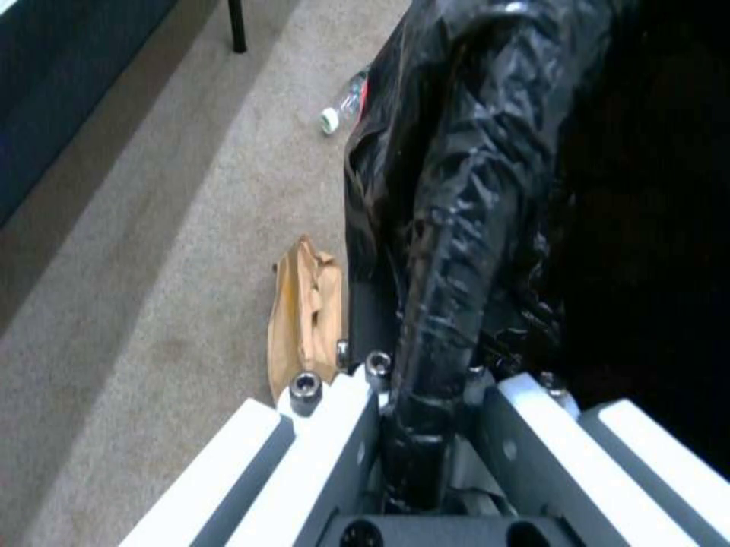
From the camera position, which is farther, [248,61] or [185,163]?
[248,61]

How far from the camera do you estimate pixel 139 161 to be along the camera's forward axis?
1.975ft

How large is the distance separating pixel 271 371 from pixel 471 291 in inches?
16.26

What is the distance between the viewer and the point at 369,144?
12.7 centimetres

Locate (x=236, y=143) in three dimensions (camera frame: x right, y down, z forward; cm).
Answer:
(-21.7, -16.8, 64.7)

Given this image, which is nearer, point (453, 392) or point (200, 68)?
point (453, 392)

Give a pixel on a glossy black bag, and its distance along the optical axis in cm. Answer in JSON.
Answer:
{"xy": [472, 229], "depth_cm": 7.8}

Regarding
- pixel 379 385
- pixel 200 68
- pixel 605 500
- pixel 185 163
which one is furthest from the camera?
pixel 200 68

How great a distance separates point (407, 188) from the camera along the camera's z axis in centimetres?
10.3

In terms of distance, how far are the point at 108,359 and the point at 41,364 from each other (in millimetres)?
74

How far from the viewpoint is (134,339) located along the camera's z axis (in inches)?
18.89

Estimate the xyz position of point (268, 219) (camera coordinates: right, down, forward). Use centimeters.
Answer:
(-14.8, -6.3, 58.9)

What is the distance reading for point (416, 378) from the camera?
3.21 inches

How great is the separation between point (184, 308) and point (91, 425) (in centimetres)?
14.3

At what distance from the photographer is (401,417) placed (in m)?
0.085

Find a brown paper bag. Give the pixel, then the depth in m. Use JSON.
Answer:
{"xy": [306, 315], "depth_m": 0.461}

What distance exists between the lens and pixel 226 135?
25.64 inches

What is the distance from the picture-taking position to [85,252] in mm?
521
